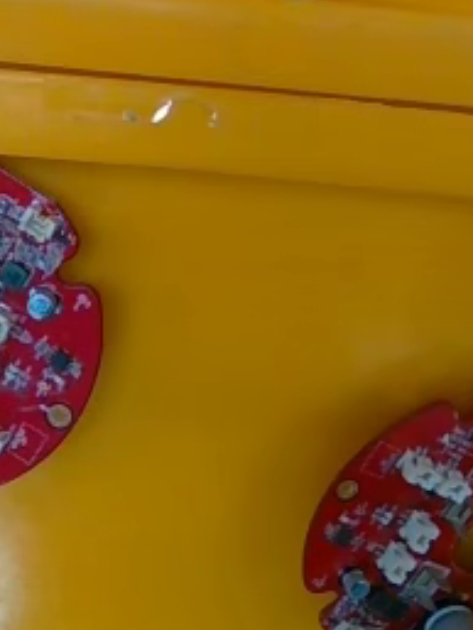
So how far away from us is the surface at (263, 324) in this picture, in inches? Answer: 10.0in
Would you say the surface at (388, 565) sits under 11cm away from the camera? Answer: no
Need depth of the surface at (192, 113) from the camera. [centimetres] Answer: 17.0cm
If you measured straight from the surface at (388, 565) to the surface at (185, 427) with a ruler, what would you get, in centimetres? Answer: 6.7cm
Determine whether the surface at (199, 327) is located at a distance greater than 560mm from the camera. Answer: no
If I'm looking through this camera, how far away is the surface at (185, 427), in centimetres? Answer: 26.3cm
